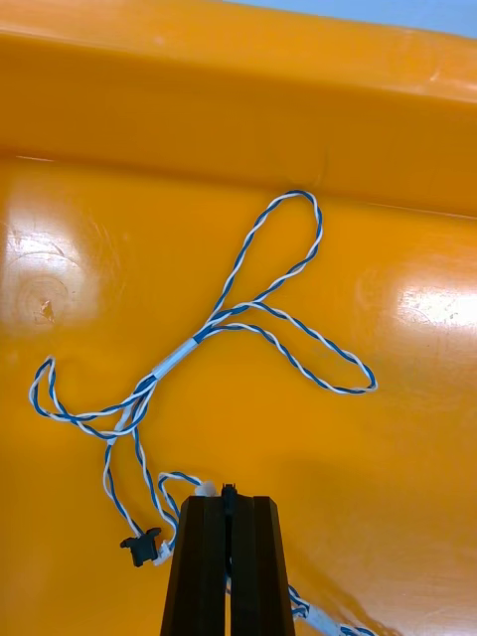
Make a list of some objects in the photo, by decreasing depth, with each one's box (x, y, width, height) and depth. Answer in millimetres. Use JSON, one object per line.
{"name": "blue white twisted cable", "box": [158, 472, 218, 164], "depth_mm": 155}
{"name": "blue white twisted cable", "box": [29, 190, 349, 347], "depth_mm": 148}

